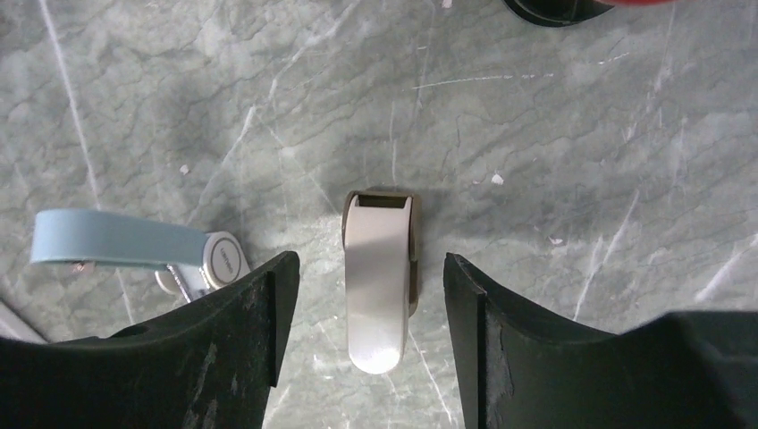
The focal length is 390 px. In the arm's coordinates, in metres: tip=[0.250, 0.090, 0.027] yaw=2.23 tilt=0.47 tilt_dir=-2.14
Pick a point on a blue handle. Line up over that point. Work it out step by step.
Blue handle: pixel (80, 234)
Where the gripper would land: (371, 261)
Gap right in the image ≈ -0.080 m
Gap up in the image ≈ 0.025 m
Image right, in the arm's axes = (cos(yaw), sin(yaw)) = (cos(2.23), sin(2.23)) = (-0.612, 0.790)
Image up, in the arm's axes = (-sin(yaw), cos(yaw)) = (-0.790, -0.612)
Move = gap right × image right + gap up × image up = -0.080 × (-0.612, 0.790) + 0.025 × (-0.790, -0.612) = (0.029, -0.079) m
New position = tip + move = (0.250, 0.090) + (0.029, -0.079) = (0.279, 0.011) m
Distance to move = √(0.029² + (-0.079)²) = 0.084 m
Lined up before moving (within 0.02 m)? 0.084 ≥ 0.02, so no
